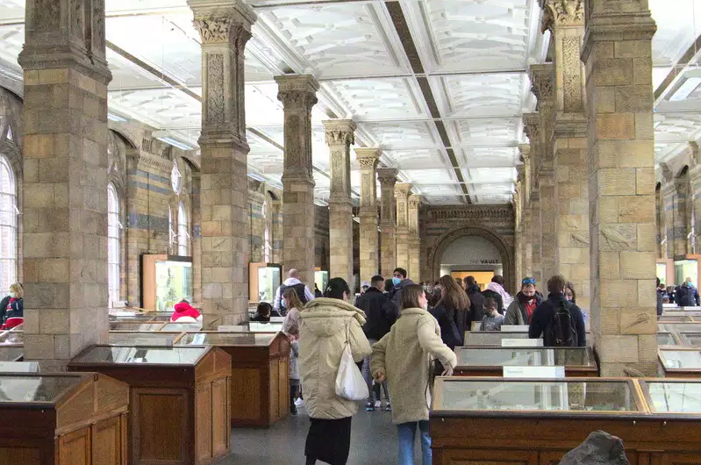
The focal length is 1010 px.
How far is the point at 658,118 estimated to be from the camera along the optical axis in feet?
91.7

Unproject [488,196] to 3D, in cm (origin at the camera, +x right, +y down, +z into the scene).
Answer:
(670, -175, 5139)

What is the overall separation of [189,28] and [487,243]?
131 ft

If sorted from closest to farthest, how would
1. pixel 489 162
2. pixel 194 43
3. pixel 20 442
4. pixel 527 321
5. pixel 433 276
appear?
pixel 20 442 → pixel 527 321 → pixel 194 43 → pixel 489 162 → pixel 433 276

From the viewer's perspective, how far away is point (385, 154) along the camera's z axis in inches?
1358

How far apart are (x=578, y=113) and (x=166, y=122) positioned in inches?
639

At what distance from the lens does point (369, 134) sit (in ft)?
96.7

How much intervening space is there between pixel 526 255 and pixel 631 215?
21.8 m

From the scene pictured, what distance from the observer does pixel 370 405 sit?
13249 millimetres

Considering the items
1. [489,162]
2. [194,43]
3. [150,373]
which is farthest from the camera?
[489,162]

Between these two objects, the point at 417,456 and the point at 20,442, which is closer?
the point at 20,442

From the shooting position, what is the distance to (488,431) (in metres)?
5.87

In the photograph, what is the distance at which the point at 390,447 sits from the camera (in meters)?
10.2

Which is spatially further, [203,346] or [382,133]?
[382,133]

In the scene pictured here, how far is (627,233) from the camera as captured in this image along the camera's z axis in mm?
9173

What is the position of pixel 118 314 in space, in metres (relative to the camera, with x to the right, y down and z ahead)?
(-4.70, 1.66, 20.11)

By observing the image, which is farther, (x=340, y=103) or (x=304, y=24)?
(x=340, y=103)

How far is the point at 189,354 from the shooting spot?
932cm

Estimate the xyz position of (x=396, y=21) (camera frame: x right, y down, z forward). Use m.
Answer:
(0.72, -3.39, 16.57)

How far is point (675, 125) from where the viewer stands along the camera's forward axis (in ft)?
95.2

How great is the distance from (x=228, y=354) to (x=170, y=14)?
716 cm

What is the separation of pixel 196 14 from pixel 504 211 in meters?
42.0

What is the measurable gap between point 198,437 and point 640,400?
4.32 meters
